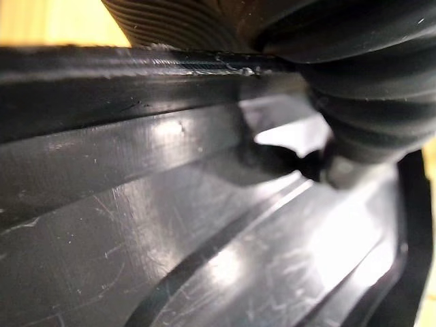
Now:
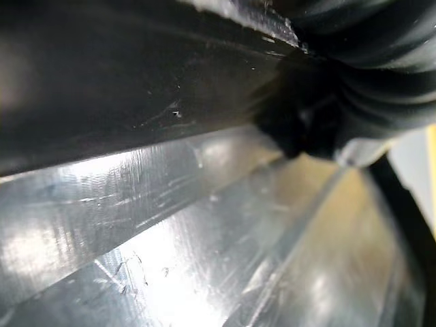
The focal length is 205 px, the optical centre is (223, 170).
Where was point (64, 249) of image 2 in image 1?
out of view
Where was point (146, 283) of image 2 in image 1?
out of view
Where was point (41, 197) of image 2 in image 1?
out of view
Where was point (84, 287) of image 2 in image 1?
out of view
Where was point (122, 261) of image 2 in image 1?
out of view
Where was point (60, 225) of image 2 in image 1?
out of view
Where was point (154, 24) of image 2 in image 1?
on the gripper
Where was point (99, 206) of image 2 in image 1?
out of view
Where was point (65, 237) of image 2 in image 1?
out of view
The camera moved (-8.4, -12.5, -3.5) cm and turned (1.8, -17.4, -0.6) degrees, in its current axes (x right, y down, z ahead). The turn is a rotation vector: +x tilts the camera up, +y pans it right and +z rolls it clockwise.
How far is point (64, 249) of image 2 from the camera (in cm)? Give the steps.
Same point in image 1: out of view, so can't triangulate
Estimated depth ≈ 6.4 cm
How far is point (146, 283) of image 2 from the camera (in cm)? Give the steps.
Same point in image 1: out of view, so can't triangulate
Estimated depth ≈ 7.0 cm
